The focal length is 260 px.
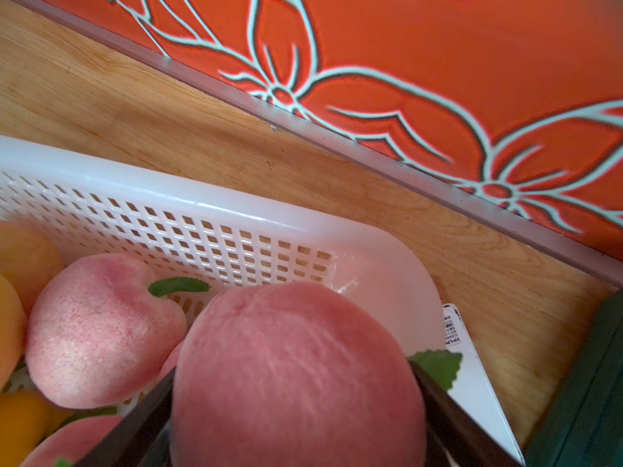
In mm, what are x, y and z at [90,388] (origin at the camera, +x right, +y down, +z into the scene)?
(-112, 73, 127)

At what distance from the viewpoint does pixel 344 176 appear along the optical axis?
0.834ft

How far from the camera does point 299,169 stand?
9.98 inches

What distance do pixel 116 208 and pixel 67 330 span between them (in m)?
0.06

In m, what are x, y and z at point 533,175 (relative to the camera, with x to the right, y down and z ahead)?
(0.186, -0.046, 0.232)

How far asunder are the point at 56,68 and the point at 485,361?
499 mm

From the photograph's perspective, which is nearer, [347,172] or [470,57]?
[470,57]

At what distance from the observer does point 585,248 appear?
266 millimetres

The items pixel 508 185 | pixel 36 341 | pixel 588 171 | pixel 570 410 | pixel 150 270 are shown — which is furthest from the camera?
pixel 508 185

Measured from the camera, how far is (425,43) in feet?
0.61

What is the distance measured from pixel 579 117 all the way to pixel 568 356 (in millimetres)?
166

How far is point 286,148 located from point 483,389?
23.8 cm

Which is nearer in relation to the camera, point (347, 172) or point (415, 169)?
point (347, 172)

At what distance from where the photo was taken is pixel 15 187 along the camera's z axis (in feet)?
0.46

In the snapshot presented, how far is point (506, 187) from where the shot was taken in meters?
0.26

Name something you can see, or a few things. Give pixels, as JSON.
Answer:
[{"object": "pink peach", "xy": [284, 332]}]

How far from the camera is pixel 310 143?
26.3cm

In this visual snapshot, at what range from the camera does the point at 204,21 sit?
0.799ft
